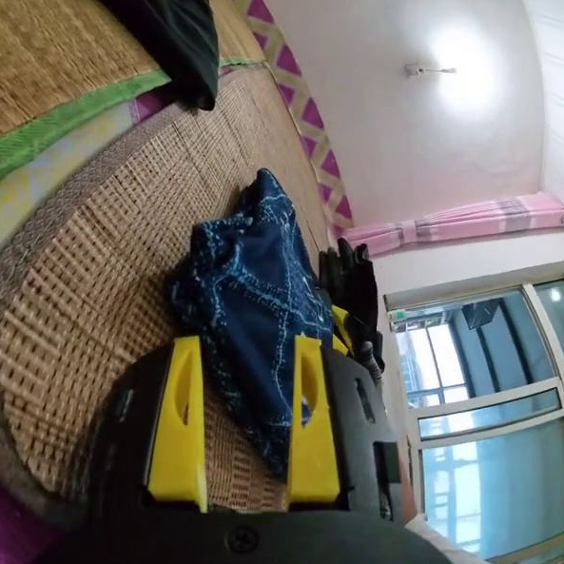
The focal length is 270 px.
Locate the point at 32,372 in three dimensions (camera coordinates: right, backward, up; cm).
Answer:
(-10.8, -7.9, -3.4)

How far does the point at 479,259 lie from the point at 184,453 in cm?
270.8

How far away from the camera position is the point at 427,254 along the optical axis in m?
2.296

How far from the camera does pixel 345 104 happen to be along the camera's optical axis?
6.531 ft

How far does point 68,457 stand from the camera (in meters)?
0.079

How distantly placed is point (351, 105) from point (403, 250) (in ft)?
4.430

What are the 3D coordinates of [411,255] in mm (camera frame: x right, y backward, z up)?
(1184, -2340, 276)

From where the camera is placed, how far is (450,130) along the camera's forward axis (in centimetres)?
200.2

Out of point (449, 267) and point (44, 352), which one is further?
point (449, 267)

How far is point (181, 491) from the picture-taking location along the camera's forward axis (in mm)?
50

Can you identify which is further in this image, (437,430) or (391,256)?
(391,256)

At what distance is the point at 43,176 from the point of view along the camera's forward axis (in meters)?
0.118

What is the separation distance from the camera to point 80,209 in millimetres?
129

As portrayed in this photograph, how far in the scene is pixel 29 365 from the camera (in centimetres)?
7.8

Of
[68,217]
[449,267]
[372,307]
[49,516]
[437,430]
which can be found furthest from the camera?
[449,267]

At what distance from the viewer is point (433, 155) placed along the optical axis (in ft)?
7.138

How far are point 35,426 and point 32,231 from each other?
93 mm

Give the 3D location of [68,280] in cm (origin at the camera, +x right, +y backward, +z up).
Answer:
(-11.0, -11.2, 0.6)

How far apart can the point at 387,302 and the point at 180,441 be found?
2.304m

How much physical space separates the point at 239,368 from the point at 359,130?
2.490 metres

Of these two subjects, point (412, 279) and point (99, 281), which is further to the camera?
point (412, 279)

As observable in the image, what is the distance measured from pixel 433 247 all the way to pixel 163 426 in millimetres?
2705

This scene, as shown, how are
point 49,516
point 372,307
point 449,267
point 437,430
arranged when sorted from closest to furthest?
1. point 49,516
2. point 372,307
3. point 437,430
4. point 449,267
